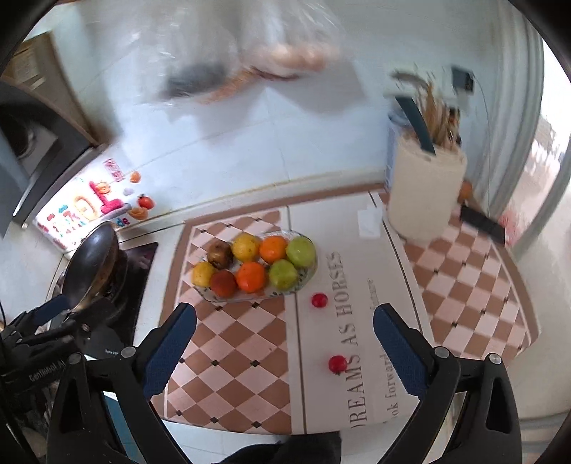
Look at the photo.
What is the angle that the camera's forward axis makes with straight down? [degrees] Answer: 42°
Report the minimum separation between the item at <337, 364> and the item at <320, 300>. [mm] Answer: 95 mm
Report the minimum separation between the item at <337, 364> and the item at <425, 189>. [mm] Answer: 283 mm
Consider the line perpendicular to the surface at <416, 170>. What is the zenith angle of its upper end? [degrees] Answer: 89°
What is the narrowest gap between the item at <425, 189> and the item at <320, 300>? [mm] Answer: 217 mm
